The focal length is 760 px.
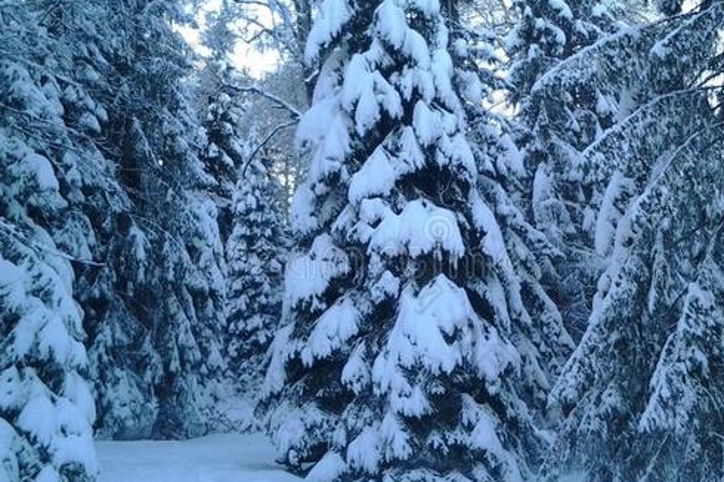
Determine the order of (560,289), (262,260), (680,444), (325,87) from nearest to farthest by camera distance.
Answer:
(680,444) → (325,87) → (560,289) → (262,260)

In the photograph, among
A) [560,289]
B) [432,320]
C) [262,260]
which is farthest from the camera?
[262,260]

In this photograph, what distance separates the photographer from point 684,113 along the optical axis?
9.23 meters

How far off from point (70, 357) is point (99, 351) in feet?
26.5

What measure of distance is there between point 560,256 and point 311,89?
22.2 feet

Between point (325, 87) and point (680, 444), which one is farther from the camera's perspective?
point (325, 87)

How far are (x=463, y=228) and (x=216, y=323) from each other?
35.0 feet

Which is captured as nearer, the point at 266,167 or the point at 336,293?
the point at 336,293

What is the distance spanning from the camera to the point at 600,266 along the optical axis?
15.6 m

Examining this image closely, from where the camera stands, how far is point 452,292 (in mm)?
11035

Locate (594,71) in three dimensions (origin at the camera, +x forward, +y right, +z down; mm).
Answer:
(9470, 2935, -2134)

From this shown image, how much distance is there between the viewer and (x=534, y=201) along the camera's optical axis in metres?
17.1

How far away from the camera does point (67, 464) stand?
743 centimetres

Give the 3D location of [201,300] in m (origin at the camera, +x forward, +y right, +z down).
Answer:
(19.15, -4.05, 1.51)

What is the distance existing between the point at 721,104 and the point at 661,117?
0.82 m

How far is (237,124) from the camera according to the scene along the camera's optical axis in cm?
3078

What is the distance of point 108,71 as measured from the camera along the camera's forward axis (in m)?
16.3

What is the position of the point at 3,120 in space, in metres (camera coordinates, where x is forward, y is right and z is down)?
(8.37, -3.95, -1.33)

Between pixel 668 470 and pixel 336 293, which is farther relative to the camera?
pixel 336 293

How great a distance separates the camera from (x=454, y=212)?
11.8 m

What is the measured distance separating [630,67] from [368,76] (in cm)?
391

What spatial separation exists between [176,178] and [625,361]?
11.8 metres

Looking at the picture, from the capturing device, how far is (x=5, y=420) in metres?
7.11
